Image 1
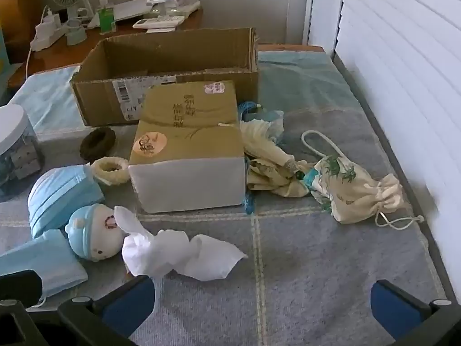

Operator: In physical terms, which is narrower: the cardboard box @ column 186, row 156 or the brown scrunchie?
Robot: the brown scrunchie
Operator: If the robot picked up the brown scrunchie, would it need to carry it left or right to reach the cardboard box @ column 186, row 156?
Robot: right
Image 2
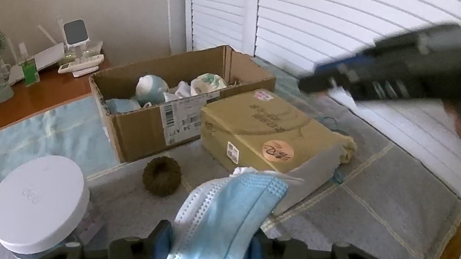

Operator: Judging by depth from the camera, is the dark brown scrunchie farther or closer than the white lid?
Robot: farther
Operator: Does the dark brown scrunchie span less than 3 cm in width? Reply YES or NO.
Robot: NO
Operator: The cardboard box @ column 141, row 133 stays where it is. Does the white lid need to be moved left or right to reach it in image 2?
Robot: right
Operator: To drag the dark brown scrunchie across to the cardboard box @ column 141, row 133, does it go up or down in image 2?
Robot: up
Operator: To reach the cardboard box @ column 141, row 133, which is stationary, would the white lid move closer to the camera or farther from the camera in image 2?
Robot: farther
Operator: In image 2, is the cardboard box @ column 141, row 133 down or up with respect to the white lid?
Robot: up
